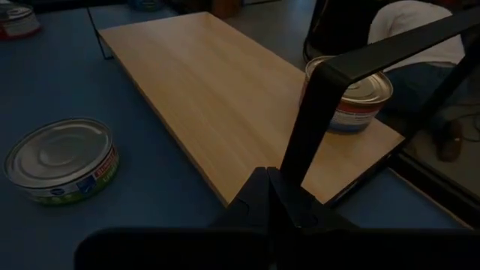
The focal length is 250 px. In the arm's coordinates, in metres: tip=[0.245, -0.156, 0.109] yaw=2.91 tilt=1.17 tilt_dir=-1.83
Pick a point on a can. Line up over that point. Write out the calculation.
Can: at (61, 167)
Going straight down, the gripper lands at: (245, 268)
Gap right in the picture ~ -0.159 m
Gap up in the picture ~ 0.063 m
Picture right, in the arm's axes = (cos(yaw), sin(yaw)) = (cos(2.91), sin(2.91)) = (-0.973, 0.230)
Picture up, in the arm's axes = (-sin(yaw), cos(yaw)) = (-0.230, -0.973)
Move = gap right * picture right + gap up * picture up = -0.159 * (-0.973, 0.230) + 0.063 * (-0.230, -0.973) = (0.140, -0.098) m
Goal = tip + move = (0.245, -0.156) + (0.140, -0.098) = (0.385, -0.254) m
Distance to move = sqrt(0.140**2 + (-0.098)**2) = 0.171 m
Lined up before the move (within 0.02 m)? 0.171 >= 0.02, so no
